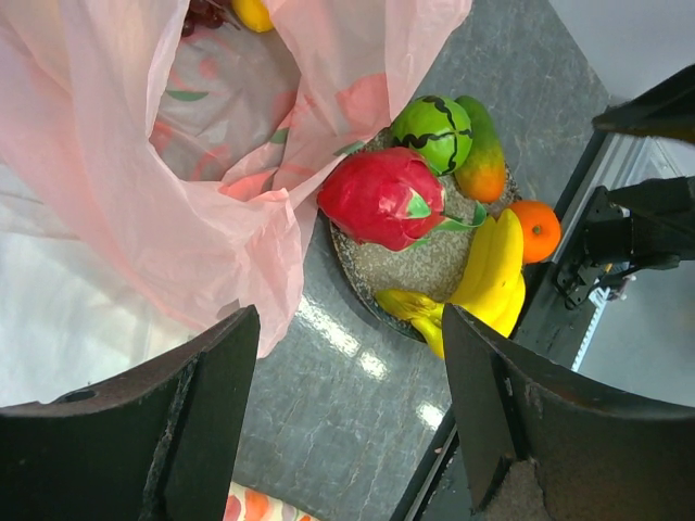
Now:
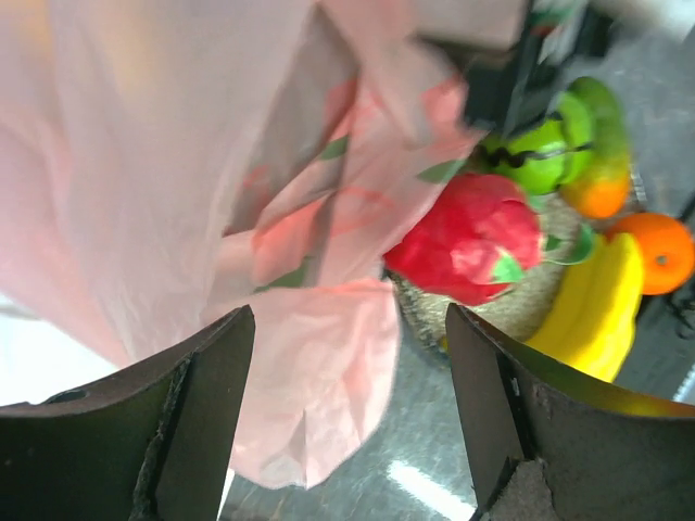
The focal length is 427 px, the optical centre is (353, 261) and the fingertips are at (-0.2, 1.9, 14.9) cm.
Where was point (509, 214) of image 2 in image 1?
[417, 169]
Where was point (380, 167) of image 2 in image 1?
[310, 150]
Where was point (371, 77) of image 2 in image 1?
[304, 82]
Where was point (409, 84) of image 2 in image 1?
[328, 87]
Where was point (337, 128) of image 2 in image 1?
[281, 122]
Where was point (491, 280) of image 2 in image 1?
[408, 215]
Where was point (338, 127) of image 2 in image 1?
[282, 121]
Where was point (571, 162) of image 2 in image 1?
[459, 143]
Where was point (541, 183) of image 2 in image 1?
[439, 160]
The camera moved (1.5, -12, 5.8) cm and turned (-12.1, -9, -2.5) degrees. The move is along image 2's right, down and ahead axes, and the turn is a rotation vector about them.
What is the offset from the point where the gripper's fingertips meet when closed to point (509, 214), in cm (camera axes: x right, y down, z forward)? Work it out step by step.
Same point in image 1: (417, 169)
Lens distortion: small
With the camera's turn undone = (417, 169) rotated by (12.1, 9, 2.5) degrees = (502, 67)
Shift in y = 67 - 214 = -147 px
Pixels from centre = 67 - 261 = -194 px
Depth = (focal length * move down - pixels from centre * move ahead) / shift = (427 * (-12) - (-194) * 5.8) / (-147) = (-5124 - (-1125.2)) / (-147) = -3998.8 / (-147) = 27.2 cm
Right of the camera = (x - centre x) * depth / focal length = (509 - 353) * 27.2 / 427 = 9.9 cm
Down from the camera = (y - centre y) * depth / focal length = (214 - 261) * 27.2 / 427 = -3.0 cm
From the fingertips = (right, down, depth) - fingertips = (9.9, -3.0, 27.2) - (-0.2, 1.9, 14.9) = (10.1, -4.9, 12.3) cm
Between the fingers? no
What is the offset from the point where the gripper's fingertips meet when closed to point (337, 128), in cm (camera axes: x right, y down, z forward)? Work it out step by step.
Same point in image 1: (281, 122)
Lens distortion: small
With the camera's turn undone = (281, 122) rotated by (12.1, 9, 2.5) degrees = (354, 14)
Shift in y = 14 - 128 = -114 px
Pixels from centre = 14 - 261 = -247 px
Depth = (focal length * move down - pixels from centre * move ahead) / shift = (427 * (-12) - (-247) * 5.8) / (-114) = (-5124 - (-1432.6)) / (-114) = -3691.4 / (-114) = 32.4 cm
Right of the camera = (x - centre x) * depth / focal length = (337 - 353) * 32.4 / 427 = -1.2 cm
Down from the camera = (y - centre y) * depth / focal length = (128 - 261) * 32.4 / 427 = -10.1 cm
From the fingertips = (right, down, depth) - fingertips = (-1.2, -10.1, 32.4) - (-0.2, 1.9, 14.9) = (-1.0, -12.0, 17.5) cm
Between the fingers? no
